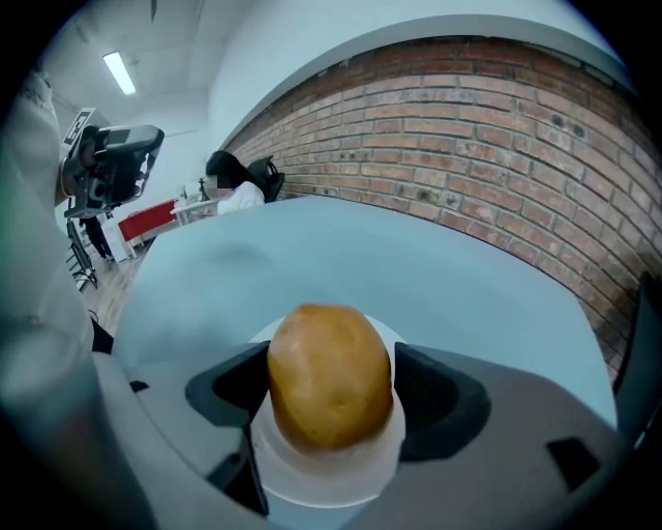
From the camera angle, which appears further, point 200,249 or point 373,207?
point 373,207

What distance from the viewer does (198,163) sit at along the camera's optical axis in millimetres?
2312

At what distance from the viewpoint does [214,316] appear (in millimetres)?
164

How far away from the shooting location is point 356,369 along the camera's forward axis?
0.060 m

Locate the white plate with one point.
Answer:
(309,478)

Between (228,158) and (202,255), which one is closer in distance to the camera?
(202,255)

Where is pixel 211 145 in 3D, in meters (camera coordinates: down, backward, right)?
(-2.556, -2.270, -2.429)

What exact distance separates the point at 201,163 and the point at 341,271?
408.6 centimetres

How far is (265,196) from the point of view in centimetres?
79.4

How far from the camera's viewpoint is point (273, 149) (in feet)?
3.389

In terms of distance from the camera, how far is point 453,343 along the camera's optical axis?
0.134 m

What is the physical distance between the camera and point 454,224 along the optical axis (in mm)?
432

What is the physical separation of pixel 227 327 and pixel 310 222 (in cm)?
36.7

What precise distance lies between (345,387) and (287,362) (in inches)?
1.11

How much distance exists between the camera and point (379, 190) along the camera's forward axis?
59.6cm

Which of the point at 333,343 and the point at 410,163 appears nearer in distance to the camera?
the point at 333,343

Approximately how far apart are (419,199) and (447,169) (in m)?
0.141

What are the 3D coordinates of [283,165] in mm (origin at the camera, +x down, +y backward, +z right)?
(-768, -1010, -331)
